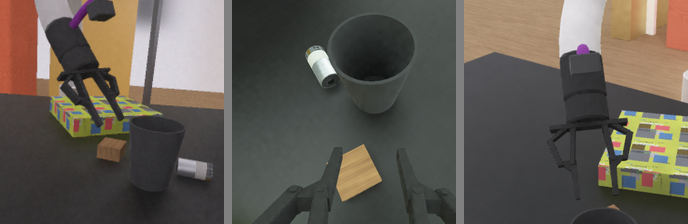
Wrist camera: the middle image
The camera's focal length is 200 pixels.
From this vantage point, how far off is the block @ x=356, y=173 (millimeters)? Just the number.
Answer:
189
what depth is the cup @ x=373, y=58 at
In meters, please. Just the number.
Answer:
0.223
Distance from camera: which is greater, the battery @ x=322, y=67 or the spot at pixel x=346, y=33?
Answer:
battery @ x=322, y=67
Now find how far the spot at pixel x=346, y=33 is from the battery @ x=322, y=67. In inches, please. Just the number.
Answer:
2.5
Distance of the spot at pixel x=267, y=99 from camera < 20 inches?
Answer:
yes
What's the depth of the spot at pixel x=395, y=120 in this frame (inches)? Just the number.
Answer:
8.9
